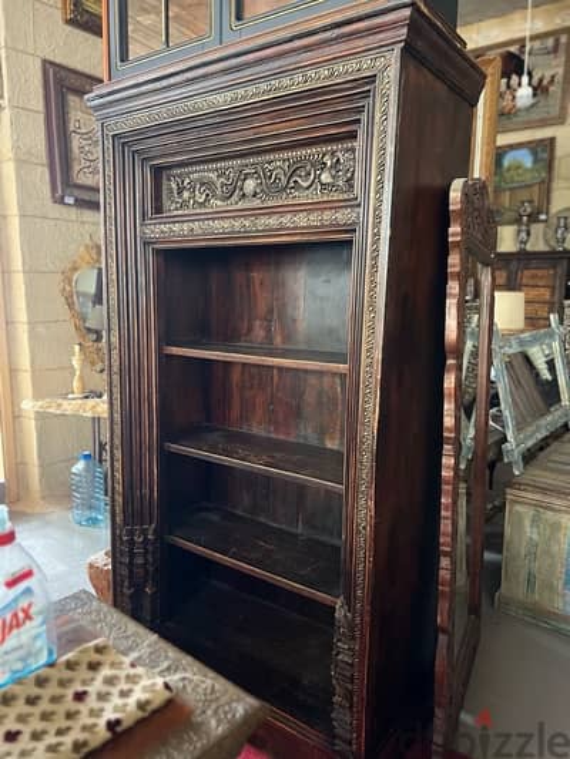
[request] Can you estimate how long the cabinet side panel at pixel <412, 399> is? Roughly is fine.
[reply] About 6ft.
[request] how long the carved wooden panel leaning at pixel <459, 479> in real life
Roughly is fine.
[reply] Around 5ft long.
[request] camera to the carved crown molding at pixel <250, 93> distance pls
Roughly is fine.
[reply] I'd say 6ft.
